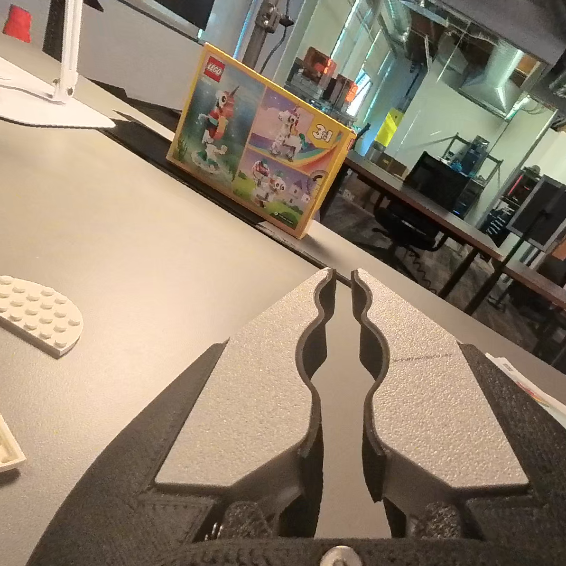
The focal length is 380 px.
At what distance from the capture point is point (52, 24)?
1.67 meters

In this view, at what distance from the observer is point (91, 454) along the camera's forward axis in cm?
16.1

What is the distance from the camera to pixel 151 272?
29.0 cm

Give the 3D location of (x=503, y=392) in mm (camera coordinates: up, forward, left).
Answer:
(-24, 74, -48)

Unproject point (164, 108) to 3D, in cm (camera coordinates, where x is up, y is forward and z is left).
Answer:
(182.1, 448.6, 116.6)

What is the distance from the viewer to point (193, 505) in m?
0.06

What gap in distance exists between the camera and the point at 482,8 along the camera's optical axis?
4.03 meters

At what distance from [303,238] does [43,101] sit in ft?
1.06

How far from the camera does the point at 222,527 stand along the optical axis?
2.36 inches

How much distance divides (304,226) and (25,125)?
11.30 inches

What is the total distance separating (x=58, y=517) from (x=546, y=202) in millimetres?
2192

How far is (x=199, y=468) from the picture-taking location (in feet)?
0.23

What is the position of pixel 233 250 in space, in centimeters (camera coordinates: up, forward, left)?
(2.9, 38.1, 4.0)

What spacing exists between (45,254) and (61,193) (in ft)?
0.31

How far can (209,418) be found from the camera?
79 mm

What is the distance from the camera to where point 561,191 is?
167.8 centimetres
